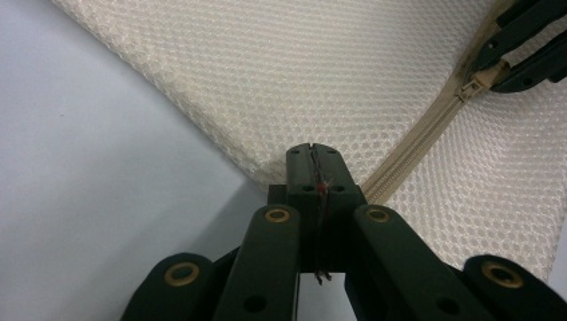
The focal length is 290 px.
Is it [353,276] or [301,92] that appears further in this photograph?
[301,92]

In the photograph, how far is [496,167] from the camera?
0.133 meters

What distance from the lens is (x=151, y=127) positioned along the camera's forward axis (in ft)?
0.366

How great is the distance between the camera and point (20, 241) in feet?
0.297

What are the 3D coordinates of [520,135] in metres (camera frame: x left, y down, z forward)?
(-0.117, -0.012, 0.142)

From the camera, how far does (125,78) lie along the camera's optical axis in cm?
11.7

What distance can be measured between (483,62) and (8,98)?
20.0 cm

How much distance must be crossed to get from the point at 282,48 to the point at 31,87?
0.333 ft

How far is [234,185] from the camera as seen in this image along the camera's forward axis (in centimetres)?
10.9

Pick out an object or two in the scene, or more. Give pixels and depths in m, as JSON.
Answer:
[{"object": "zipper", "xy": [415, 138], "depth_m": 0.127}]

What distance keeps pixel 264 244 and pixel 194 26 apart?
109 mm

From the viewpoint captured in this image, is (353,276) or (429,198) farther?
(429,198)

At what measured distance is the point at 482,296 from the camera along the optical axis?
5.2 centimetres

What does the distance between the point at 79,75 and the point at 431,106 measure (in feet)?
0.500

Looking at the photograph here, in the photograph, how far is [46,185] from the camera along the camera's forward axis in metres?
0.098

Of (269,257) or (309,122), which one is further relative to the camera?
(309,122)

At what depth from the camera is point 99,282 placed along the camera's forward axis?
90mm

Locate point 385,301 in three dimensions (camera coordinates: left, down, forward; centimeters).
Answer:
(-1.9, 2.6, 5.4)
